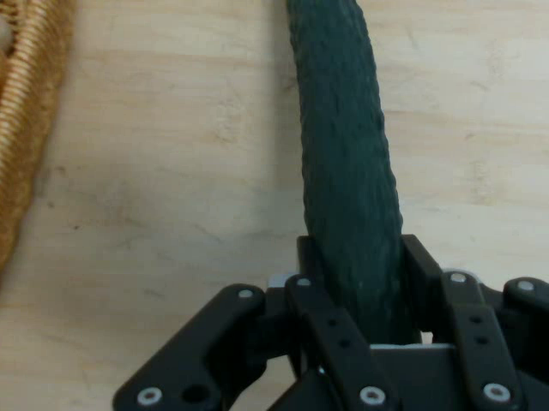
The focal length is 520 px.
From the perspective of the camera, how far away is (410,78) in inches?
10.12

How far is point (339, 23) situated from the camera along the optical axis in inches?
7.90

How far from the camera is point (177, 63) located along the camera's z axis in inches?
10.15

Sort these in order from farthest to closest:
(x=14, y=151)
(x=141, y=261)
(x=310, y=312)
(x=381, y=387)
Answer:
(x=141, y=261) → (x=14, y=151) → (x=310, y=312) → (x=381, y=387)

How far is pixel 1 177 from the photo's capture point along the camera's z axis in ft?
0.635

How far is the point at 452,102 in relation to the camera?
0.254 meters

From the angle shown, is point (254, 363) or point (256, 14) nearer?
point (254, 363)

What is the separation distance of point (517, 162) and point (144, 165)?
0.176m

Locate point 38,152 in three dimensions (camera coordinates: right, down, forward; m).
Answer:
(-0.102, -0.022, 0.225)

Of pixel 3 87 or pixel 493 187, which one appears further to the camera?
pixel 493 187

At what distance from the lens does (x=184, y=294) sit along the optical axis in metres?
0.237

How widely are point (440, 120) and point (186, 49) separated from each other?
12.9 centimetres

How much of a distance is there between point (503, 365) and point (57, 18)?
20.7 cm

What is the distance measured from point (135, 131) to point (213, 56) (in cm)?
5.4

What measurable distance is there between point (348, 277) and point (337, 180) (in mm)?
34

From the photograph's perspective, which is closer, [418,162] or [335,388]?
[335,388]

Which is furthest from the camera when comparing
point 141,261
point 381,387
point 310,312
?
point 141,261

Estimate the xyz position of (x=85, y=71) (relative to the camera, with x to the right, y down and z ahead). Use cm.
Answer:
(-9.3, -6.6, 25.7)

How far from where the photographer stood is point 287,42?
0.852 feet

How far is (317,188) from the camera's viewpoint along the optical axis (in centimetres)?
18.0

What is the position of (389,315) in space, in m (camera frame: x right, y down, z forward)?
(0.035, 0.034, 0.161)

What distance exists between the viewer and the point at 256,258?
0.242 m

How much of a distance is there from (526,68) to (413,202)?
0.091 meters
